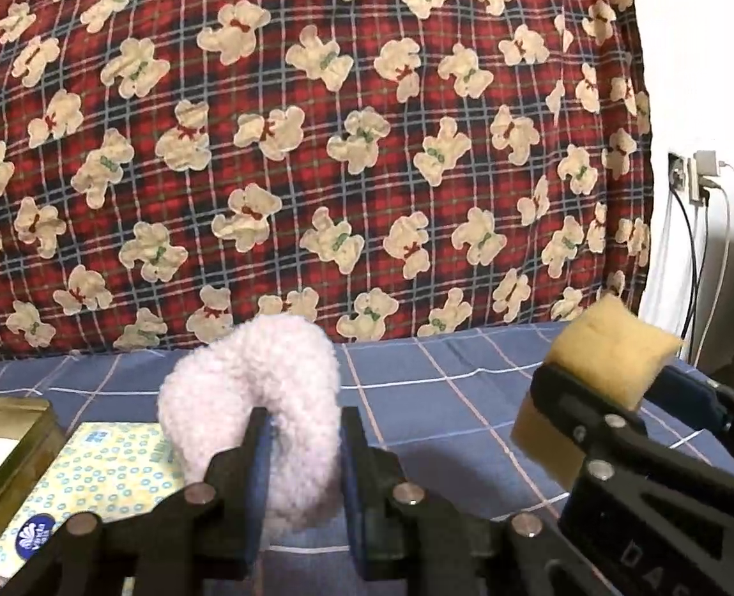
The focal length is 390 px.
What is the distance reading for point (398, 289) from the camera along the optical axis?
472 millimetres

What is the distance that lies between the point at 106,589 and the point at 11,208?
45.6 cm

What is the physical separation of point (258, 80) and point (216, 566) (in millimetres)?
410

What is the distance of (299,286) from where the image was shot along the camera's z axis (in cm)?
44.0

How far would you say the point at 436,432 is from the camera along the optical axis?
0.961 ft

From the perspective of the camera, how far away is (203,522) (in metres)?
0.063

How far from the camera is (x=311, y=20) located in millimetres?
340

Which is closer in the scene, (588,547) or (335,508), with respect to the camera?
(588,547)

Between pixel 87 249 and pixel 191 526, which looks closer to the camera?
pixel 191 526

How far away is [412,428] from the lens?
29.9 centimetres

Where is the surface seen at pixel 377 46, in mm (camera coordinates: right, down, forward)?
(22, -282, 375)

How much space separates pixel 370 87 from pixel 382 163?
0.289 feet

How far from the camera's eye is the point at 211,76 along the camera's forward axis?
329 millimetres

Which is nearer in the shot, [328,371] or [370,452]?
[370,452]

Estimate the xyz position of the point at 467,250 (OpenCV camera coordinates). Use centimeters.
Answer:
(12.6, -6.0, 47.7)

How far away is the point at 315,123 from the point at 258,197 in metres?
0.101

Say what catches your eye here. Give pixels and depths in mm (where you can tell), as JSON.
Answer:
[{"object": "yellow-dotted tissue pack", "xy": [92, 491], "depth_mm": 133}, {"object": "blue checked cloth", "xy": [444, 395], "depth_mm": 347}, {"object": "red plaid teddy-bear fabric", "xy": [252, 140], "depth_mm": 366}, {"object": "fluffy pale pink ring", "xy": [252, 389]}]

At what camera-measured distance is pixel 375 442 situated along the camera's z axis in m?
0.279
